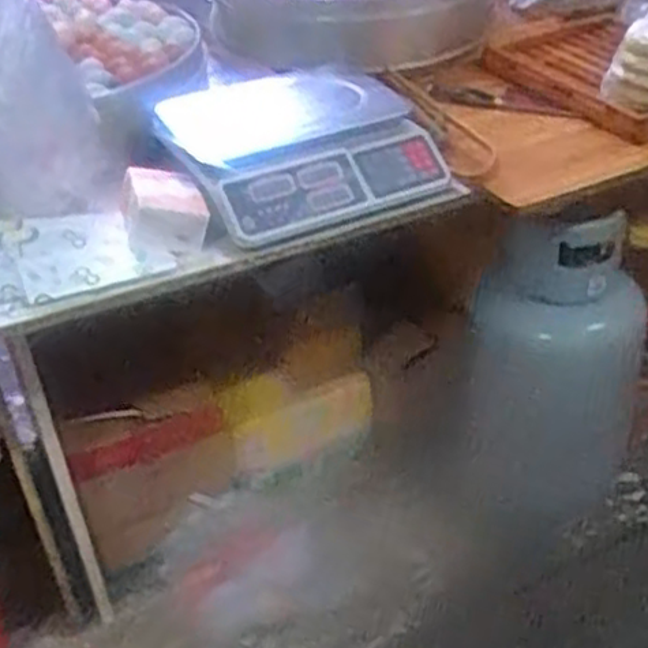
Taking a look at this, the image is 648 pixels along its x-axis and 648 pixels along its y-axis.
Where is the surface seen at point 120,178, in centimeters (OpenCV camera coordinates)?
(-28.2, -20.3, 129.6)

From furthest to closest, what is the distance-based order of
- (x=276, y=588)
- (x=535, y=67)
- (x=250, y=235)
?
(x=276, y=588) → (x=535, y=67) → (x=250, y=235)

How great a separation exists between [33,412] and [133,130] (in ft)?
1.504

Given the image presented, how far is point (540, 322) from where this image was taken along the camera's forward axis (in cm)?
161.3

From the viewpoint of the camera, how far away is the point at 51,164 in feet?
4.094

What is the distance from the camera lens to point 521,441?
1.783 metres

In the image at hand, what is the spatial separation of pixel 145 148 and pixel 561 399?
0.882 m

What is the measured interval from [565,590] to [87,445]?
91.5 centimetres

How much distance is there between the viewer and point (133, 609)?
171.4cm

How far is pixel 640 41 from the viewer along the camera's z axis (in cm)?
133.0

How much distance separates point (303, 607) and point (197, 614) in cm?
19.6

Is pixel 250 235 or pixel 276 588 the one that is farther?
pixel 276 588

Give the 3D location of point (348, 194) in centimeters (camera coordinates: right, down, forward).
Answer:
(3.5, -18.1, 128.6)

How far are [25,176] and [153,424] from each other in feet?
1.766

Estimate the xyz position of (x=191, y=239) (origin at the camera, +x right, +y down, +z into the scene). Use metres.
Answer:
(-0.171, -0.110, 1.206)

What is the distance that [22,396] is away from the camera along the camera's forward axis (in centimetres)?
142.1

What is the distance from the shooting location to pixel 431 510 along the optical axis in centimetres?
181.0

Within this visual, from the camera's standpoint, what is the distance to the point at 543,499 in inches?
70.96

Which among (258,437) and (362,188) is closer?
(362,188)

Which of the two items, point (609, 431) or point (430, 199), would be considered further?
point (609, 431)

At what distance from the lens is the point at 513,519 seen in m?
1.796

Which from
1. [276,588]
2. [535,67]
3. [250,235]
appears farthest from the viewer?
[276,588]

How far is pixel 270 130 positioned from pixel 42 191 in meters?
0.504
